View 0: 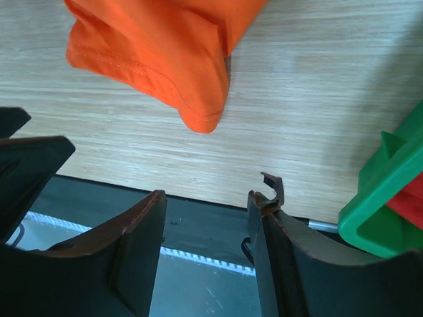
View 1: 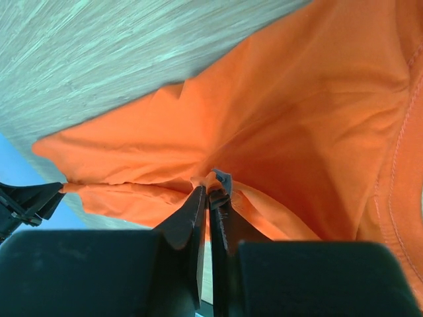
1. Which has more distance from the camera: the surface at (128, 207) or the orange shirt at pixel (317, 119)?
surface at (128, 207)
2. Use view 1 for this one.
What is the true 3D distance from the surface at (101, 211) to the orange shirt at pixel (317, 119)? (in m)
0.50
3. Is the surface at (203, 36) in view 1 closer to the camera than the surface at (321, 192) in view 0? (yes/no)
yes
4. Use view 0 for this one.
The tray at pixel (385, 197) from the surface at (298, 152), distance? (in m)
0.08
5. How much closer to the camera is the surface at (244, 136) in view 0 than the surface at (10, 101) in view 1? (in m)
0.21
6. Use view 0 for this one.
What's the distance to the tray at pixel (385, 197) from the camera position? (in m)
0.16
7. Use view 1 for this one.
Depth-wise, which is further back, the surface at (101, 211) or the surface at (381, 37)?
surface at (101, 211)
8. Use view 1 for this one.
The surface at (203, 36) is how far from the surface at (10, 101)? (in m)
0.45
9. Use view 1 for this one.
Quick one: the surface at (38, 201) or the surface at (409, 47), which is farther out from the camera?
surface at (38, 201)
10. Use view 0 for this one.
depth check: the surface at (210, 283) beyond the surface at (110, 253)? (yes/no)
yes
